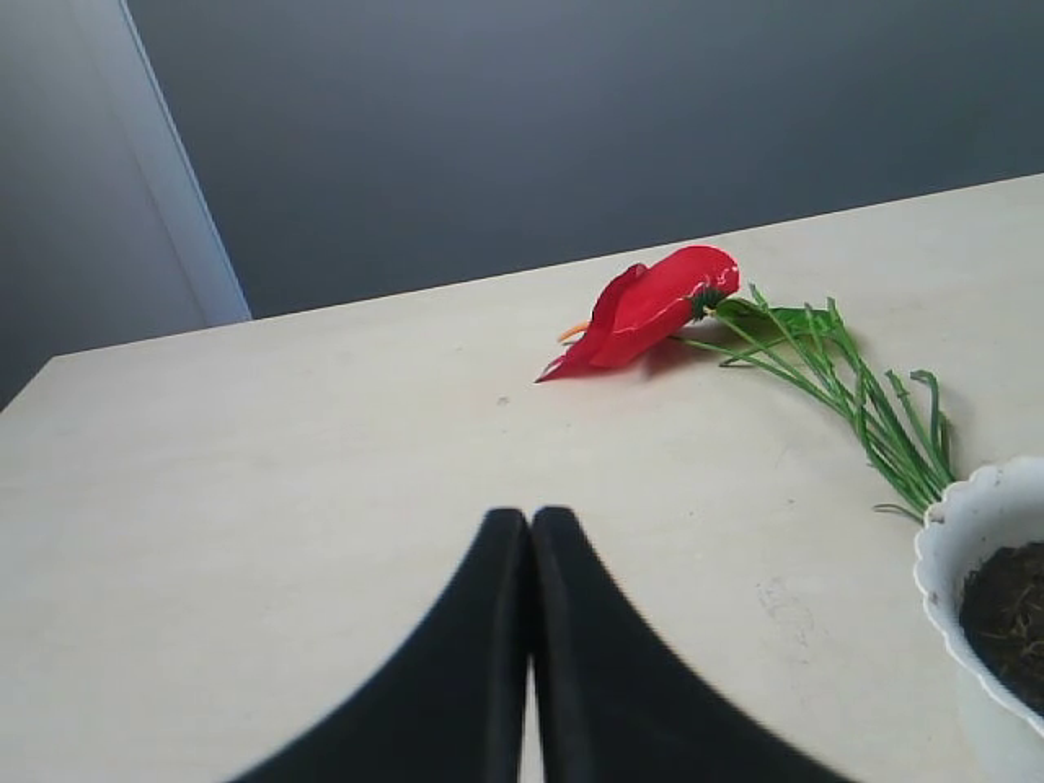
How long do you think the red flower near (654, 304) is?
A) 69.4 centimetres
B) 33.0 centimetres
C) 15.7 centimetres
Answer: C) 15.7 centimetres
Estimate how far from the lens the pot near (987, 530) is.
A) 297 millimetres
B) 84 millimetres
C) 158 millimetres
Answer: A) 297 millimetres
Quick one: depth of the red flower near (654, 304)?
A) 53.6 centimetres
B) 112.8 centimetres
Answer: A) 53.6 centimetres
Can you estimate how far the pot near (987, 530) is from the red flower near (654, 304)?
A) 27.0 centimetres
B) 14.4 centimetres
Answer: A) 27.0 centimetres
